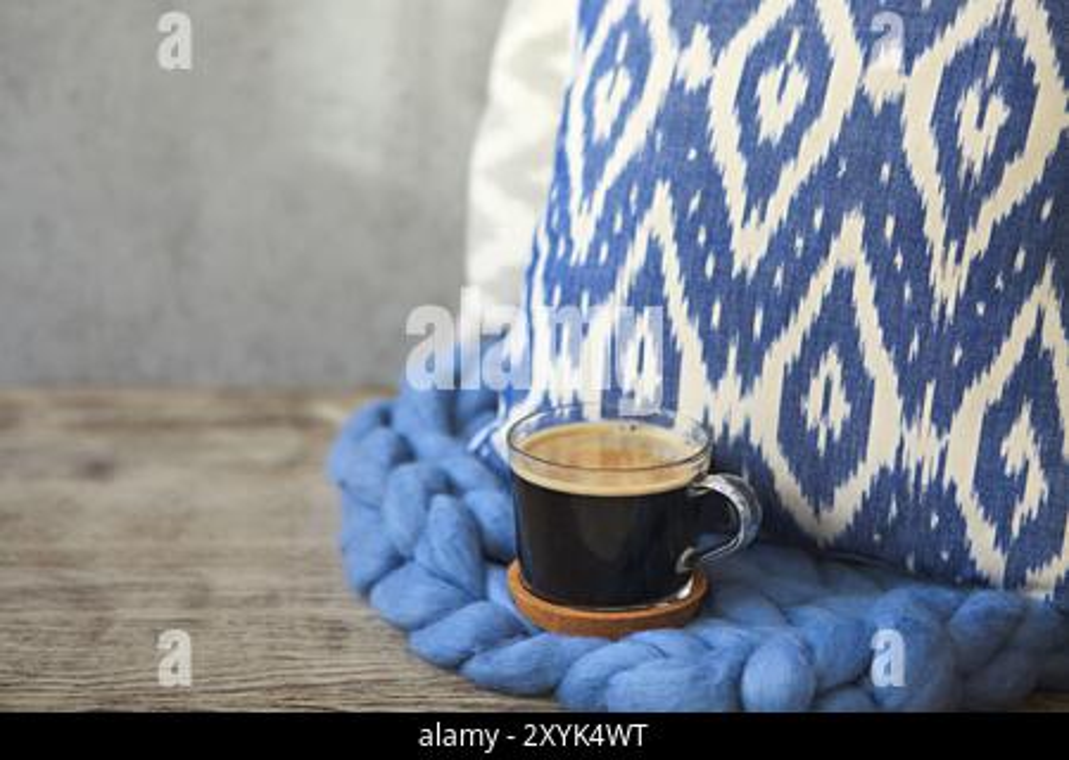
1. Compute the depth of the coffee crema located at (609, 459) in camera coordinates.
0.958 meters
2. distance the glass coffee mug located at (618, 504) and point (889, 257)
0.164 meters
3. Can you estimate how far the coffee crema located at (609, 459) is from point (832, 41)?
0.213 meters
4. For the log: distance between the glass mug handle located at (739, 509) and the round wooden coaster located at (604, 618)?
0.077 meters
5. Using depth, how far is point (65, 537) from point (972, 345)?
0.460 meters
6. From this vantage point, how far off is the glass coffee mug located at (618, 504)?
0.906 meters
